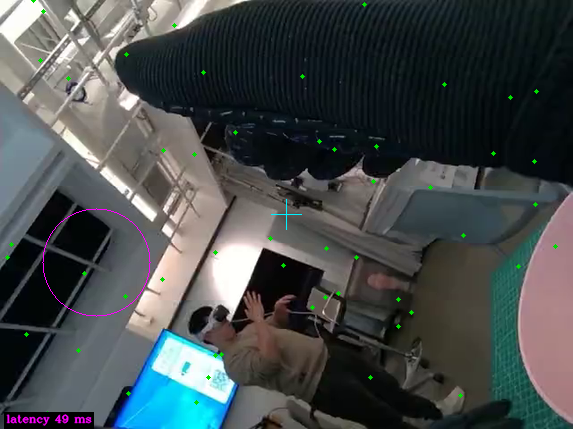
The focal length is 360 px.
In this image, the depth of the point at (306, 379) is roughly 163.1 cm.
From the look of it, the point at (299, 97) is 7.5 cm from the camera.
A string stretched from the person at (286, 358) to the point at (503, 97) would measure 172.3 cm.
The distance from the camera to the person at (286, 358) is 164.0 cm.
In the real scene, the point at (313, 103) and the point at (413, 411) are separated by 206.8 cm, point to point.
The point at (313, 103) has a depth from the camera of 7.5 cm.
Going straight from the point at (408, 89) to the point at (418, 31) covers 1.0 cm.
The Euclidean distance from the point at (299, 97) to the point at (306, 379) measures 174.5 cm.
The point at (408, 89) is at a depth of 6.7 cm.
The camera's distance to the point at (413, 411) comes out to 177.1 cm.
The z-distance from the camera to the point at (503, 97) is 6.0 cm.
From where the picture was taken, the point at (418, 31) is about 6.5 cm away.
